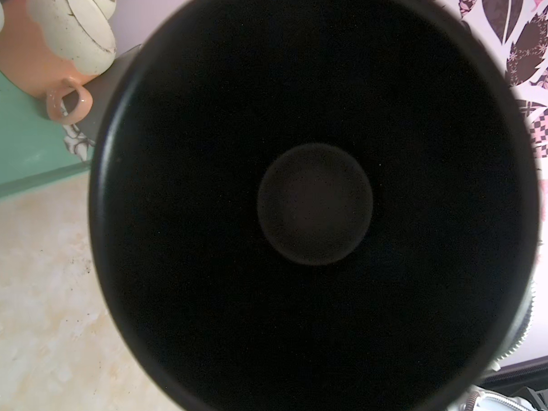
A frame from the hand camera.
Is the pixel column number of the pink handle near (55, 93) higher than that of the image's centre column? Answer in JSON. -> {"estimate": "no"}
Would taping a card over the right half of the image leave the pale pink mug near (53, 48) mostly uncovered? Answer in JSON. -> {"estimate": "yes"}
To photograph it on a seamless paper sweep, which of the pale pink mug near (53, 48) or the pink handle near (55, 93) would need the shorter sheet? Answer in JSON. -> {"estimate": "the pink handle"}
